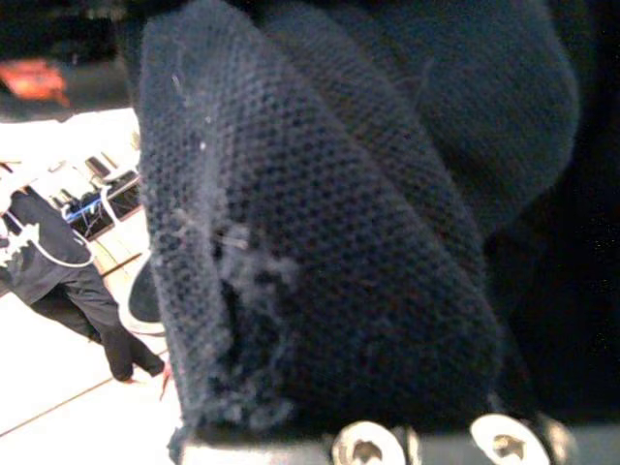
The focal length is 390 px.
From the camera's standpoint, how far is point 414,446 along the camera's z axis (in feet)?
0.206

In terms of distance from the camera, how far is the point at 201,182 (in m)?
0.071

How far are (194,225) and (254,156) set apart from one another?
17 mm

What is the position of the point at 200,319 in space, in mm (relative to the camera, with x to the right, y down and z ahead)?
(-21, 17, 74)

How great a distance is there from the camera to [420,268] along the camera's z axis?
69mm

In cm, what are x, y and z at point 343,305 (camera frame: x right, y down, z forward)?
(0.6, 1.4, 7.1)

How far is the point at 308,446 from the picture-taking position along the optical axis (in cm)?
6.8

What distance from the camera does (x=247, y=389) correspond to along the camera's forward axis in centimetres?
7.3

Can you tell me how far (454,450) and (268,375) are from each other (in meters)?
0.034

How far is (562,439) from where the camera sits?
0.060m

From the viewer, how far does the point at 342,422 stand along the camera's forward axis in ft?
0.240

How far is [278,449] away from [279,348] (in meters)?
0.017

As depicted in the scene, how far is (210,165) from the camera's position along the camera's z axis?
2.77 inches

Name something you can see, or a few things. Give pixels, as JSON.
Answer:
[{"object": "person", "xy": [58, 282]}]

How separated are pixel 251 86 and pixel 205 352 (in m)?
0.049
